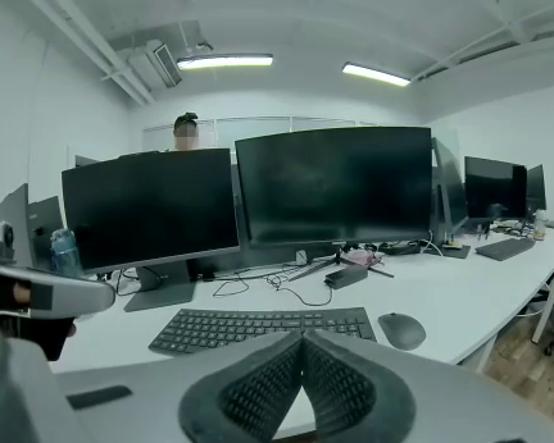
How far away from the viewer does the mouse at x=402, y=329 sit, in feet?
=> Around 0.9 feet.
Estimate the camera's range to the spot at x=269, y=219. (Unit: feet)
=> Around 2.1 feet.
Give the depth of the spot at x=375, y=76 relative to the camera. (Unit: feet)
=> Around 7.6 feet.
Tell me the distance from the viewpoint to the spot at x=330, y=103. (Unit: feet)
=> Around 9.9 feet.
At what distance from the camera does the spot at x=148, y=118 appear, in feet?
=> Around 8.9 feet.
